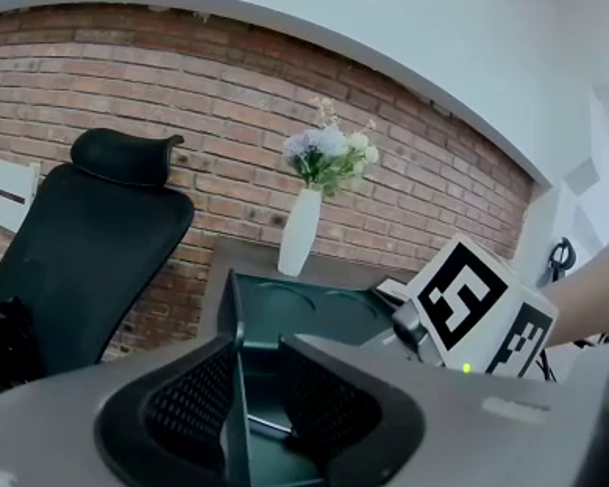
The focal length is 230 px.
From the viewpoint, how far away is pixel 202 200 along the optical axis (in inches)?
26.01

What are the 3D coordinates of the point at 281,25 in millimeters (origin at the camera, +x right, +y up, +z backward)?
(-36, 617, -511)

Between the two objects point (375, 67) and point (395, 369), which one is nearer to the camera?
point (395, 369)

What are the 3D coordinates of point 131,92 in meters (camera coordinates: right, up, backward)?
(-0.497, 0.450, -0.493)

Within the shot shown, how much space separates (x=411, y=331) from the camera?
6.55 inches

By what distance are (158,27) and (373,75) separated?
0.731 m

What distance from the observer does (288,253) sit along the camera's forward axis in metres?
0.557

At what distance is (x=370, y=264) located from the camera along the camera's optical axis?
918 millimetres

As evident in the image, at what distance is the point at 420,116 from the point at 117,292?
1.094 meters

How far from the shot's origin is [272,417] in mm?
198

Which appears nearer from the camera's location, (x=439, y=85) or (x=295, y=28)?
(x=295, y=28)

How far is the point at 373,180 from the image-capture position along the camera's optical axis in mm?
823

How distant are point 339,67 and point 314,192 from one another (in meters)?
0.490

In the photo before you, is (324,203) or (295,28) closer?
(295,28)

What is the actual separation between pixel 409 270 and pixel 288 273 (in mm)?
647

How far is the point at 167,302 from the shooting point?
2.353 feet

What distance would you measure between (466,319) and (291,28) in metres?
0.771

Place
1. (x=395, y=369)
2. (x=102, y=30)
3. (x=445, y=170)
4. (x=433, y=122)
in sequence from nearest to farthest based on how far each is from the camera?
(x=395, y=369), (x=102, y=30), (x=433, y=122), (x=445, y=170)

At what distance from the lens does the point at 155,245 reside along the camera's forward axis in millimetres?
400

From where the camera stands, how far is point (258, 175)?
693mm

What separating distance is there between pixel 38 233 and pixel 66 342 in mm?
298

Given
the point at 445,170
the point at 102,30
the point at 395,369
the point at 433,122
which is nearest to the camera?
the point at 395,369

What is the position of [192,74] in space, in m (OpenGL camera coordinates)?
(-0.313, 0.504, -0.538)
